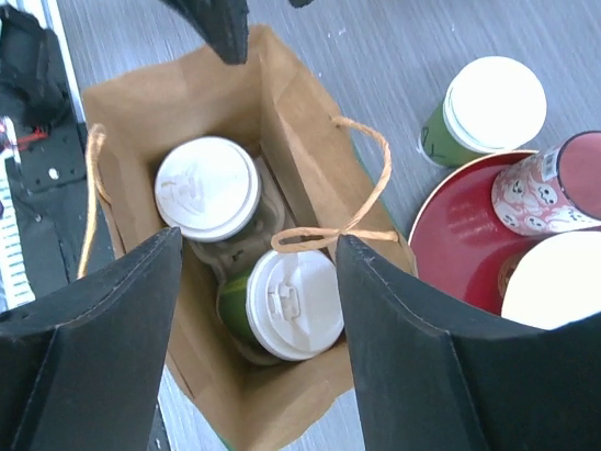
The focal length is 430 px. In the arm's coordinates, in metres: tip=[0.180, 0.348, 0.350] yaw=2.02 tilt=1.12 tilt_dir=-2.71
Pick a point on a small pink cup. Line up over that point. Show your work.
Small pink cup: at (559, 190)
Where the gripper would land: (251, 274)
Error right in the image ≈ 0.277 m
Error up in the image ≈ 0.080 m
Image right, in the arm's axes = (cos(yaw), sin(yaw)) = (cos(2.02), sin(2.02)) = (-0.434, 0.901)
Image up, in the arm's axes = (-sin(yaw), cos(yaw)) = (-0.901, -0.434)
Move = error right × image right + error up × image up = 0.277 × (-0.434, 0.901) + 0.080 × (-0.901, -0.434) = (-0.192, 0.215) m
Target = tip + move = (0.180, 0.348) + (-0.192, 0.215) = (-0.012, 0.563) m
Distance to move = √((-0.192)² + 0.215²) = 0.288 m
Already lined up (within 0.02 m)? 0.288 ≥ 0.02, so no
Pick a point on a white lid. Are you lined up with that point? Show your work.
White lid: at (208, 182)
Where the gripper would land: (251, 274)
Error right in the image ≈ -0.036 m
Error up in the image ≈ 0.075 m
Image right, in the arm's axes = (cos(yaw), sin(yaw)) = (cos(2.02), sin(2.02)) = (-0.434, 0.901)
Image up, in the arm's axes = (-sin(yaw), cos(yaw)) = (-0.901, -0.434)
Move = error right × image right + error up × image up = -0.036 × (-0.434, 0.901) + 0.075 × (-0.901, -0.434) = (-0.052, -0.065) m
Target = tip + move = (0.180, 0.348) + (-0.052, -0.065) = (0.128, 0.283) m
Distance to move = √((-0.052)² + (-0.065)²) = 0.083 m
Lined up (within 0.02 m)? 0.083 ≥ 0.02, so no
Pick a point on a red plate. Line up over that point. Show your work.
Red plate: at (462, 245)
Where the gripper would land: (251, 274)
Error right in the image ≈ 0.241 m
Error up in the image ≈ 0.045 m
Image right, in the arm's axes = (cos(yaw), sin(yaw)) = (cos(2.02), sin(2.02)) = (-0.434, 0.901)
Image up, in the arm's axes = (-sin(yaw), cos(yaw)) = (-0.901, -0.434)
Move = error right × image right + error up × image up = 0.241 × (-0.434, 0.901) + 0.045 × (-0.901, -0.434) = (-0.145, 0.198) m
Target = tip + move = (0.180, 0.348) + (-0.145, 0.198) = (0.035, 0.546) m
Distance to move = √((-0.145)² + 0.198²) = 0.245 m
Already lined up (within 0.02 m)? 0.245 ≥ 0.02, so no
